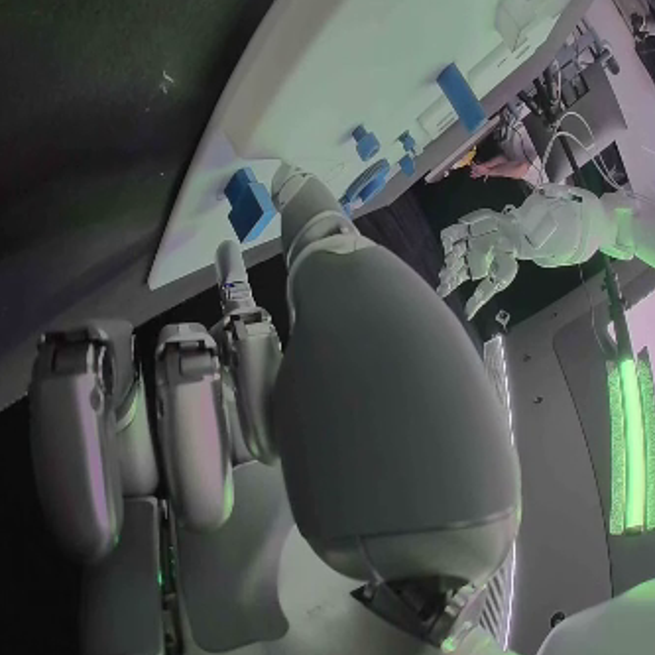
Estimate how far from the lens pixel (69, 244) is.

7.6 cm

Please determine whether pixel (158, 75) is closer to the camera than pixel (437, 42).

yes

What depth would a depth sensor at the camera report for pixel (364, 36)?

6.7 cm

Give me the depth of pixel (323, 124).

10.8 cm

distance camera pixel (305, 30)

5.8 cm

